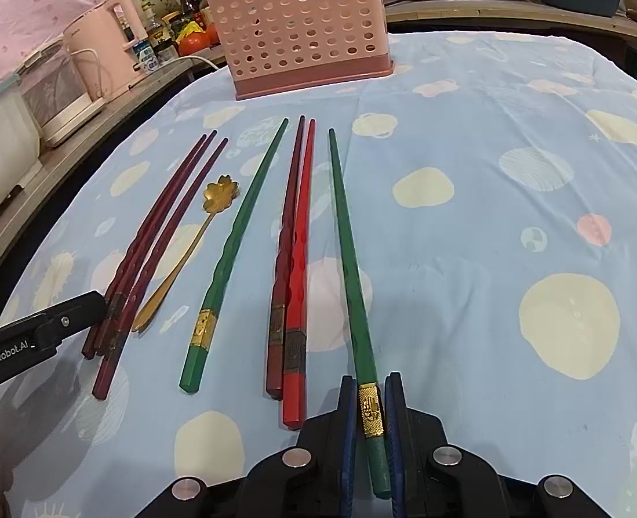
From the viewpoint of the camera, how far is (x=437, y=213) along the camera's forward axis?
0.567ft

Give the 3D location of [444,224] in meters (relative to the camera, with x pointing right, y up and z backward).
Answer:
(0.060, 0.018, -0.167)

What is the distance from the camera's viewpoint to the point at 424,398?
0.372 feet

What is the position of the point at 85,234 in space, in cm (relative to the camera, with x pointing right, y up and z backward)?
(-22.2, 2.9, -28.8)

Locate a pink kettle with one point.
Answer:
(106,44)

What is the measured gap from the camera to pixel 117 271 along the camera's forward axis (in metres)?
0.22

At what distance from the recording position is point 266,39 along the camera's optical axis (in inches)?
13.35

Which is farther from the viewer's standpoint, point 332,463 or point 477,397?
point 477,397

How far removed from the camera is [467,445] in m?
0.10

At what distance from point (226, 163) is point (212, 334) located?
6.43 inches

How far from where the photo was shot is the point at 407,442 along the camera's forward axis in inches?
2.86

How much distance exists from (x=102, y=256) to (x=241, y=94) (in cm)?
25.5

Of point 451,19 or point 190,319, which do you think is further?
point 451,19

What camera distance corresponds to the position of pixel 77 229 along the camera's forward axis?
305 millimetres

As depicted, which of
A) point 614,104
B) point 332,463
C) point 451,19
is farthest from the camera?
point 451,19

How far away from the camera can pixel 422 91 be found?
0.28m

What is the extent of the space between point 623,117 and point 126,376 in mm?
394

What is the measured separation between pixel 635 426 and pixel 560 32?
30.56 inches
